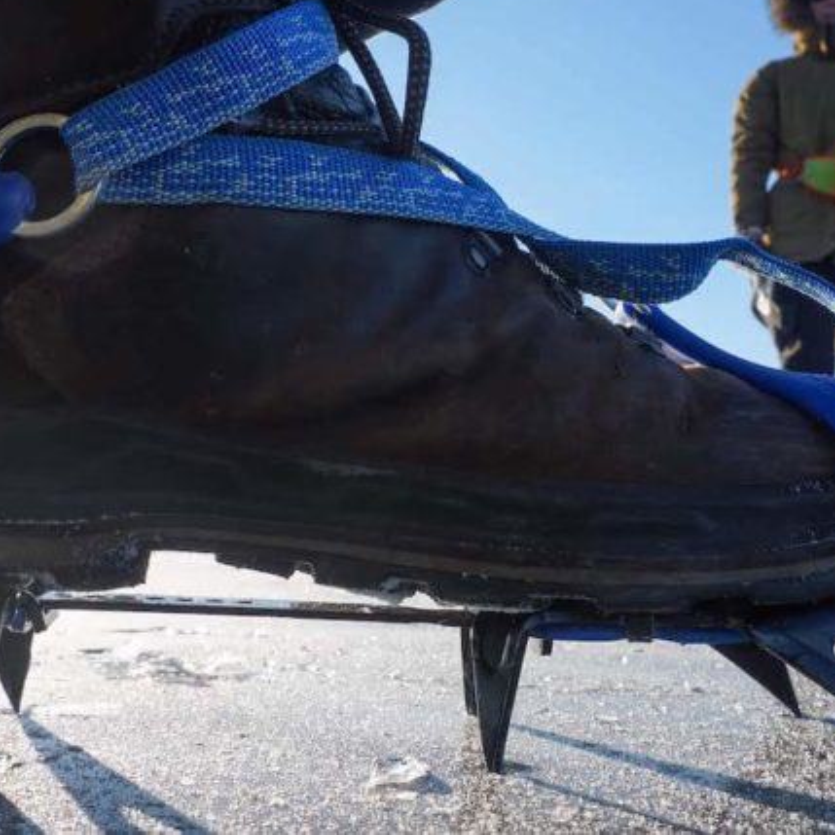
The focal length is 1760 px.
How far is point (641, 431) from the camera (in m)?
0.478
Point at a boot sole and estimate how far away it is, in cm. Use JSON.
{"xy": [267, 510], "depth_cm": 46.1}
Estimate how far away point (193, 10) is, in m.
0.465
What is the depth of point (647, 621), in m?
0.462
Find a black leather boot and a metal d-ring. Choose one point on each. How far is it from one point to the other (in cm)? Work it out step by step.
Black leather boot: at (230, 318), depth: about 45.9 cm
Metal d-ring: at (10, 141), depth: about 45.8 cm
Gap across the image: about 7.3 cm
Depth gap = 45.9 - 45.8 = 0.1 cm
Total distance = sqrt(gap across the image^2 + depth gap^2) = sqrt(7.3^2 + 0.1^2) = 7.3 cm
